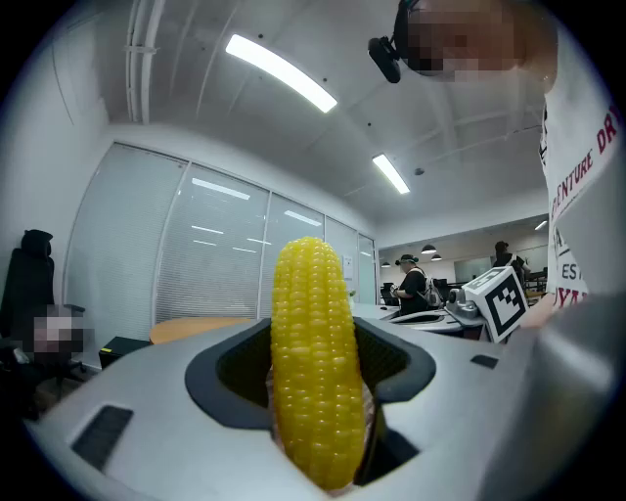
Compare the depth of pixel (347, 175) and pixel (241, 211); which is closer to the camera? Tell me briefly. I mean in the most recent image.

That's pixel (241, 211).

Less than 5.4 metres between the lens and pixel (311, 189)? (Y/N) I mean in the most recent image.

Y

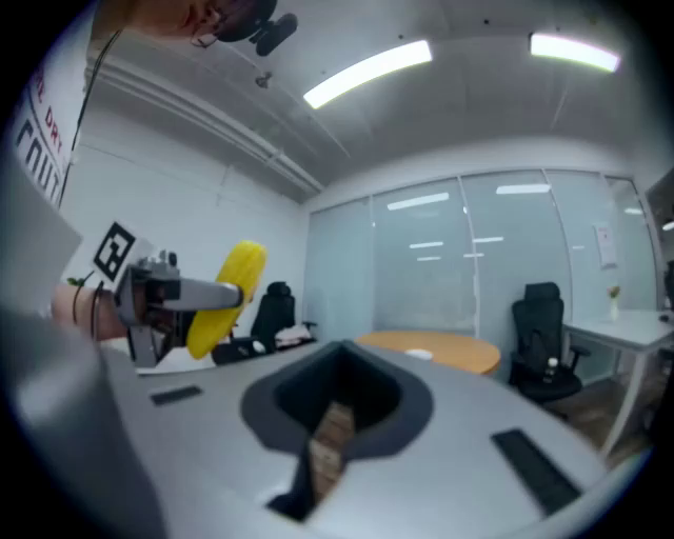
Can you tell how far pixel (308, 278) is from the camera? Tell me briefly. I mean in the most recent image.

It's 2.35 metres away.

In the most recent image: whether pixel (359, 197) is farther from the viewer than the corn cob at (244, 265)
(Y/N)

Y

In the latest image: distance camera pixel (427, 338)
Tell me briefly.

Roughly 1.14 metres.

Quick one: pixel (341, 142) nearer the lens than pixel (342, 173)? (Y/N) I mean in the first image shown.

Y

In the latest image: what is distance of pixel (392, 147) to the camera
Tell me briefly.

1.89 metres or so.

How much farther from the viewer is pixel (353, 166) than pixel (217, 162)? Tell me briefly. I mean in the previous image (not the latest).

Around 1.31 metres deeper.

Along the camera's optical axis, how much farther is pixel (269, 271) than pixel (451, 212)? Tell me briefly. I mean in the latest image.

Around 0.67 metres deeper.

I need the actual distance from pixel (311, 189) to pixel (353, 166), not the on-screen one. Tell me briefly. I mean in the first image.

My estimate is 1.12 metres.

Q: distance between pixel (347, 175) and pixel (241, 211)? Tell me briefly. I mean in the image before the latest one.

roughly 2.44 metres

